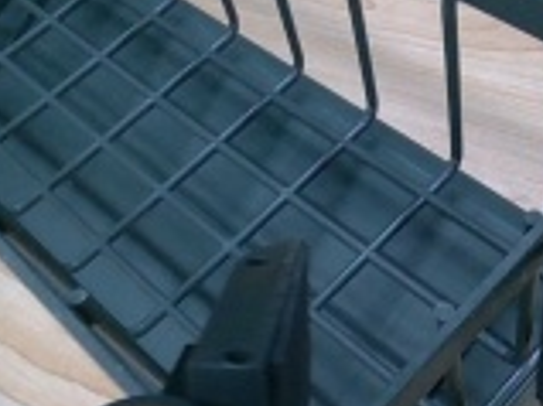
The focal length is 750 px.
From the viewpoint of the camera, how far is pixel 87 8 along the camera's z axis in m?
0.272

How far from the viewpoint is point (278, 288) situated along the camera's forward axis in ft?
0.301

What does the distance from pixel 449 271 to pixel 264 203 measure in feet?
0.187

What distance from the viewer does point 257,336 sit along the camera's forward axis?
80mm

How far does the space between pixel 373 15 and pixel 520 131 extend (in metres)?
0.076

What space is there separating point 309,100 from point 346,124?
0.048 ft

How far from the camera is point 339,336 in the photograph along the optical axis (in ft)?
0.595

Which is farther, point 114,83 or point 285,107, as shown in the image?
point 114,83

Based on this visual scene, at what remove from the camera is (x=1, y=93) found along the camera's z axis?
266 mm

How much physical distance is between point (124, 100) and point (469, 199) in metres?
0.117

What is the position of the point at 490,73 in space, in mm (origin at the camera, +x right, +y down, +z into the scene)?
(74, -44, 250)

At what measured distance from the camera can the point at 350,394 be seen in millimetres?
177

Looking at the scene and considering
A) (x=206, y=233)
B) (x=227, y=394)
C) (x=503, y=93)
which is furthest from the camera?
(x=503, y=93)

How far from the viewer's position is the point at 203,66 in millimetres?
245

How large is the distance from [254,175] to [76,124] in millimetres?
70

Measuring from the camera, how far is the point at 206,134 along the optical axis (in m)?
0.218

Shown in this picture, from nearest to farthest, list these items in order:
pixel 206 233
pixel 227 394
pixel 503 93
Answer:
pixel 227 394, pixel 206 233, pixel 503 93

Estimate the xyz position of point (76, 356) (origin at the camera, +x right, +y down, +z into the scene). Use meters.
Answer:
(-0.057, 0.046, 0.226)

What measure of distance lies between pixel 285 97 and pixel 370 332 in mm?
79

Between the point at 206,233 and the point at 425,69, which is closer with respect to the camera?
the point at 206,233

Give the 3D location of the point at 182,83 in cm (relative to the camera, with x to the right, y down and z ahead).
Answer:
(-2.6, -3.6, 23.8)

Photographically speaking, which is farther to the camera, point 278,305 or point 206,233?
point 206,233

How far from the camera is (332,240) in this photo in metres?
0.201
